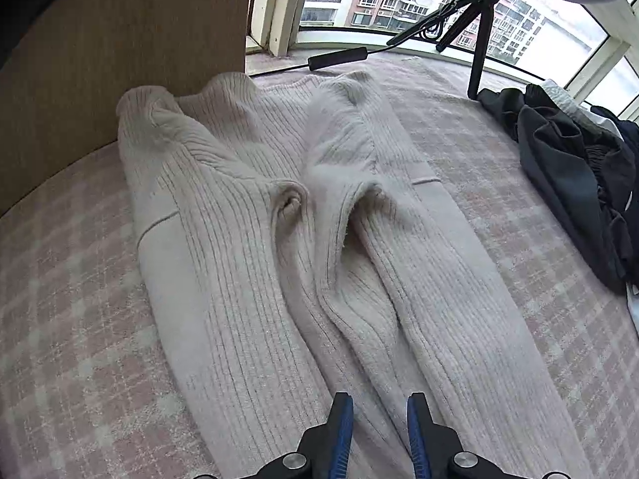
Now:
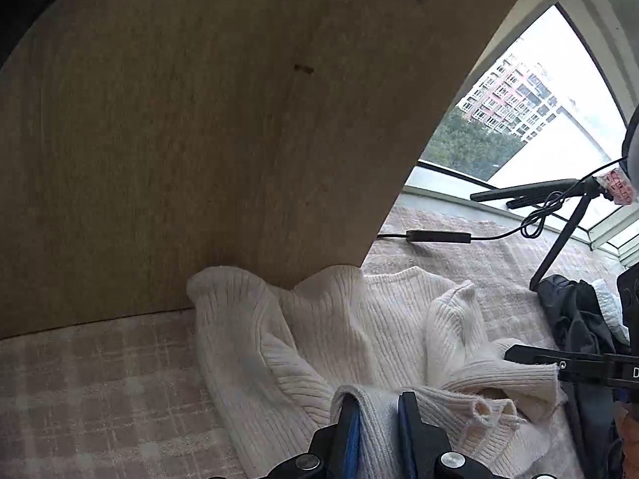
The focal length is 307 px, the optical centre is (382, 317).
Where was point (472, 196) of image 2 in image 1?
[389, 41]
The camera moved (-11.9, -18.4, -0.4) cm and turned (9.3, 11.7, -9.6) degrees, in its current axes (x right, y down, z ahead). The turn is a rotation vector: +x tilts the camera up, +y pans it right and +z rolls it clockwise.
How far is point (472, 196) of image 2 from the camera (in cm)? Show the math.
Match in image 1: (389, 41)
Lens distortion: too large to triangulate
Depth ~ 37.9 cm
